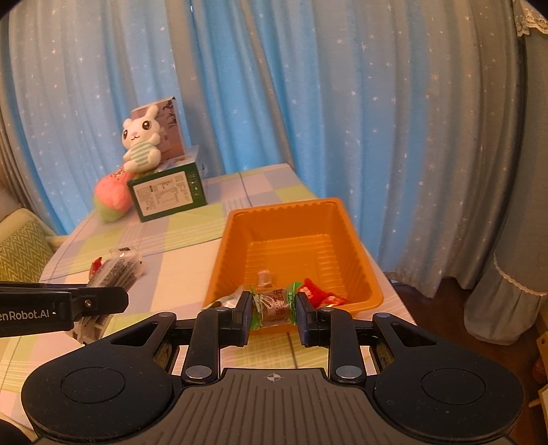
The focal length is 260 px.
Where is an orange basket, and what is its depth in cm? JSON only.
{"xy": [301, 240], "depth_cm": 49.4}
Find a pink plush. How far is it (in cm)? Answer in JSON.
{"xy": [111, 196], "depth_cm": 65.4}
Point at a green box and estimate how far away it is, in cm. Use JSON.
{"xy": [172, 189], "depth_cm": 64.2}
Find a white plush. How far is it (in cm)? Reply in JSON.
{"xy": [139, 136], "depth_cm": 59.1}
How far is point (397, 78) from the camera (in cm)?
71.4
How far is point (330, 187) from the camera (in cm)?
101.6
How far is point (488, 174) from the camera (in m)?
0.833
